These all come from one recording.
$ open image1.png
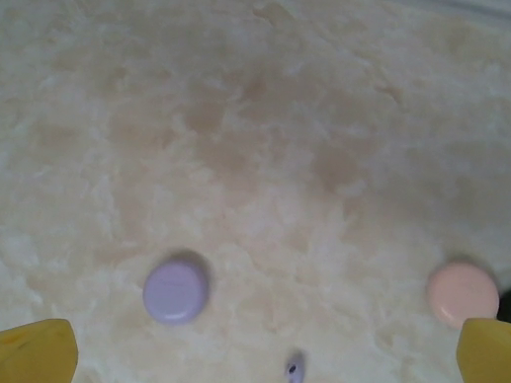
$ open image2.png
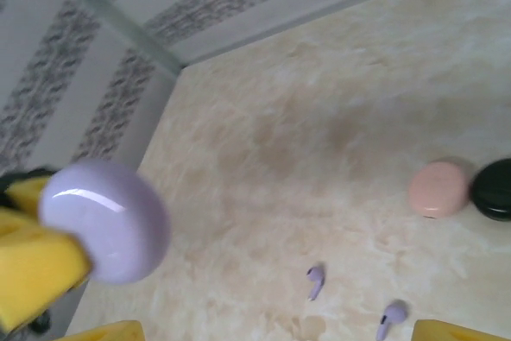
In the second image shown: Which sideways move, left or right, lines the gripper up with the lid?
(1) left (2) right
(2) right
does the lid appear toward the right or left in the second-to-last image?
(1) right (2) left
(2) left
